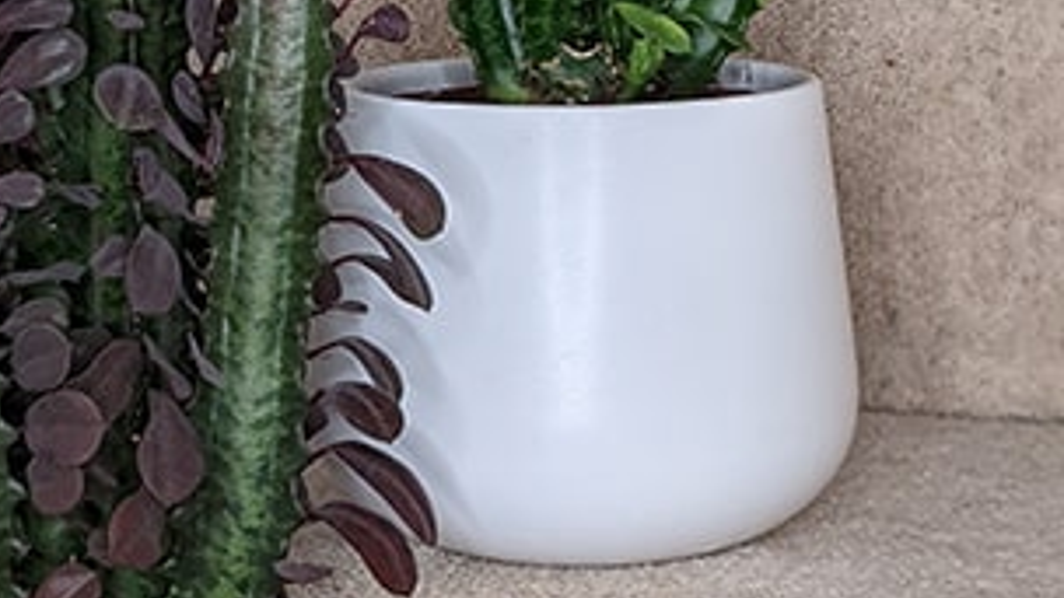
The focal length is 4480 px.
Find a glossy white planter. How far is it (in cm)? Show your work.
Position in the image: (621, 316)
Edge pixels: (463, 68), (708, 547)
Apparent size = √((708 − 463)² + (547 − 68)²) = 538 px
True size ≈ 16.3 cm
Distance = focal length × true size ÷ apparent size = 4480 × 16.3 ÷ 538 = 135.7 cm
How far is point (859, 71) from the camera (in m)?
1.535
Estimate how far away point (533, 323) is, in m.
1.353
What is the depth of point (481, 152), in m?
1.358
